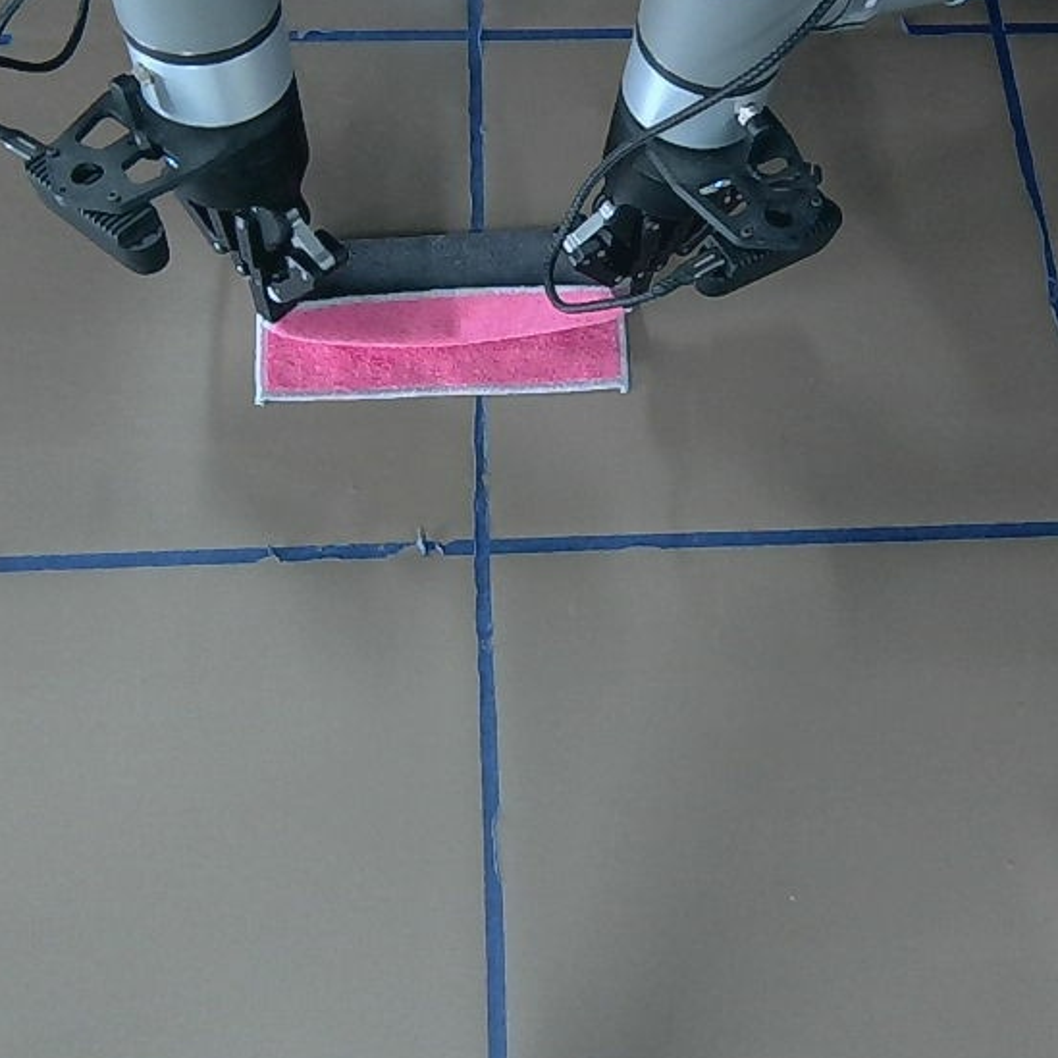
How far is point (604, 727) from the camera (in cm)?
78.9
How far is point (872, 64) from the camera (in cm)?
100.5
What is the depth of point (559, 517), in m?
0.840
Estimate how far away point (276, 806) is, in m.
0.768
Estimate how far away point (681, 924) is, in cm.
74.9
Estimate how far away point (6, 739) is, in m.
0.778
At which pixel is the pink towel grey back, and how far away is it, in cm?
(405, 317), 87.1 cm
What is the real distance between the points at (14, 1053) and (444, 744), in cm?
27.4
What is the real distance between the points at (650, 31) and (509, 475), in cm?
32.0
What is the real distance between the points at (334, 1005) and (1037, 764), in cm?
42.7
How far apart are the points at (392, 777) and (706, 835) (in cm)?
18.5
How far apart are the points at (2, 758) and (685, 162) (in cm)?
51.8
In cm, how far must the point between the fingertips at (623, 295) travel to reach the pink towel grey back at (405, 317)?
14.3
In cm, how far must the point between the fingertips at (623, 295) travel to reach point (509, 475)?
13.7
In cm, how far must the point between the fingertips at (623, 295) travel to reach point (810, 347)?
13.9
